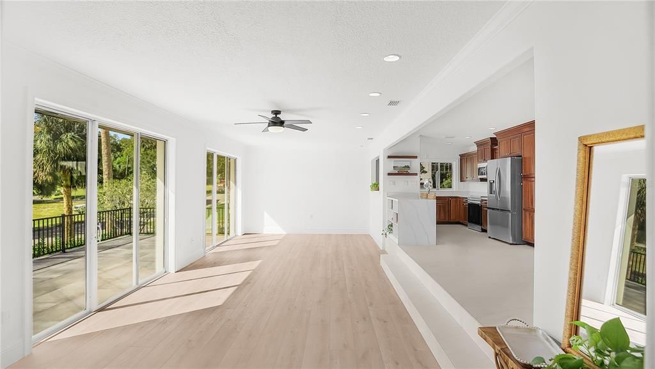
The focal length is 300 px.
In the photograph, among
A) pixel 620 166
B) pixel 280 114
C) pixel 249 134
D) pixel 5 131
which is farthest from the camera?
pixel 249 134

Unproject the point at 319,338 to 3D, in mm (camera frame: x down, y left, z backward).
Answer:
(1519, 79, -2979)

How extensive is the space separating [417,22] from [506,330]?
80.7 inches

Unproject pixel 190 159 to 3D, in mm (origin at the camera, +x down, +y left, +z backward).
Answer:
(-471, 2625, -5770)

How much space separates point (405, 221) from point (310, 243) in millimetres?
2902

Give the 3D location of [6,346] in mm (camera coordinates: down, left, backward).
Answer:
(1340, 2661, -2502)

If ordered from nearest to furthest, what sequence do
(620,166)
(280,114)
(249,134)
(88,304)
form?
(620,166), (88,304), (280,114), (249,134)

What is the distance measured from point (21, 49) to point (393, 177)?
6.18 metres

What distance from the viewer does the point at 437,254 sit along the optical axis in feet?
16.3

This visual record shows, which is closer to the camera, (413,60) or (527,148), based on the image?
(413,60)

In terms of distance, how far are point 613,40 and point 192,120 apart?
570cm

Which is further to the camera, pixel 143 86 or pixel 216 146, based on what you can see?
pixel 216 146

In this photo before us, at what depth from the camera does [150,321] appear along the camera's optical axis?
11.1 ft

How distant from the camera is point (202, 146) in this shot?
6281mm

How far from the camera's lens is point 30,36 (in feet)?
7.84

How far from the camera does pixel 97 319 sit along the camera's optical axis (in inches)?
134

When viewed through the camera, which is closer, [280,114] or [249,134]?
[280,114]

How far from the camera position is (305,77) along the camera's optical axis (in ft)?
10.8

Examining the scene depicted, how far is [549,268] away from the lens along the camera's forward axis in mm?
1648

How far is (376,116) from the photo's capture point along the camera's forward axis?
521 centimetres

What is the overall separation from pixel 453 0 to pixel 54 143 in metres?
3.90

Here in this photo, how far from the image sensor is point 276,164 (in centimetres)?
932

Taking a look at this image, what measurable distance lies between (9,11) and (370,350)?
12.4 feet
